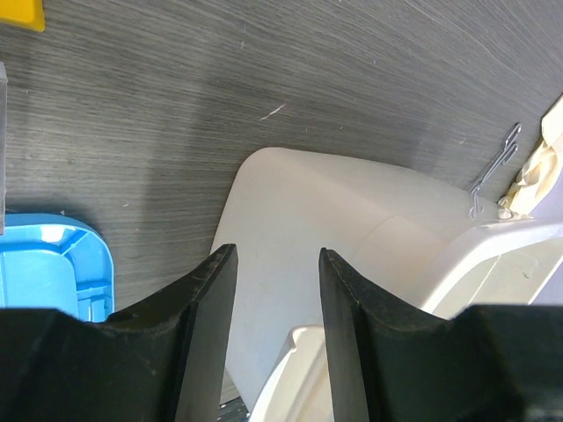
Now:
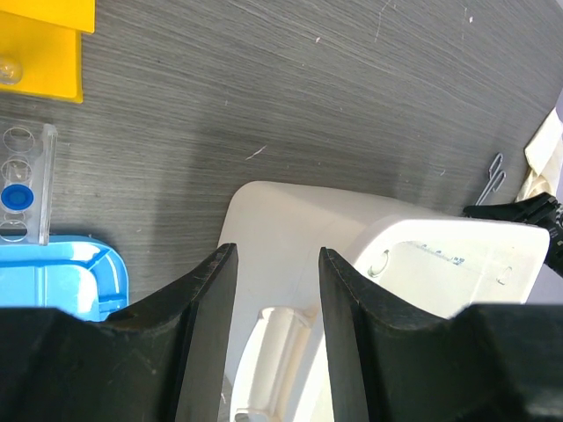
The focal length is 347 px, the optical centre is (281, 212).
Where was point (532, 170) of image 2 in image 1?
[544, 140]
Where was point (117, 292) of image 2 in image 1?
[99, 277]
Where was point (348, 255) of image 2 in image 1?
[420, 284]
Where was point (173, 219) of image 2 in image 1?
[169, 191]
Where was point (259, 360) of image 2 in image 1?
[281, 382]
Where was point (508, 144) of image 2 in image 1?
[529, 112]
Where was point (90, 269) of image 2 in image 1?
[64, 254]
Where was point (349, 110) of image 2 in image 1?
[383, 64]
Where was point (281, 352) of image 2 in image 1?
[306, 374]
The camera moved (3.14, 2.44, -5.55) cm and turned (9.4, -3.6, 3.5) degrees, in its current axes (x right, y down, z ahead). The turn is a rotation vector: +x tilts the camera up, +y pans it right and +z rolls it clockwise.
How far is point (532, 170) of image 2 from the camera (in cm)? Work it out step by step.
Same point in image 1: (544, 140)
Lens distortion: small
With the camera's turn undone = (544, 140) rotated by (-9.4, 3.6, -3.5) degrees = (570, 179)
Disparity in x = 570 − 532 = 38 px
Pixels from centre = 570 − 281 = 289 px
Depth = (focal length × move right − pixels from centre × move ahead) ÷ disparity = (347 × 3.14 − 289 × (-5.55)) ÷ 38 = (1089.58 − (-1603.95)) ÷ 38 = 2693.53 ÷ 38 = 70.9 cm
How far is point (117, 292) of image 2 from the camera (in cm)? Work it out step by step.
Same point in image 1: (99, 277)
Lens distortion: small
With the camera's turn undone = (99, 277) rotated by (-9.4, 3.6, -3.5) degrees = (124, 346)
Disparity in y = 346 − 292 = 54 px
Pixels from centre = 346 − 212 = 134 px
Depth = (focal length × move down − pixels from centre × move ahead) ÷ disparity = (347 × 2.44 − 134 × (-5.55)) ÷ 54 = (846.68 − (-743.7)) ÷ 54 = 1590.38 ÷ 54 = 29.5 cm
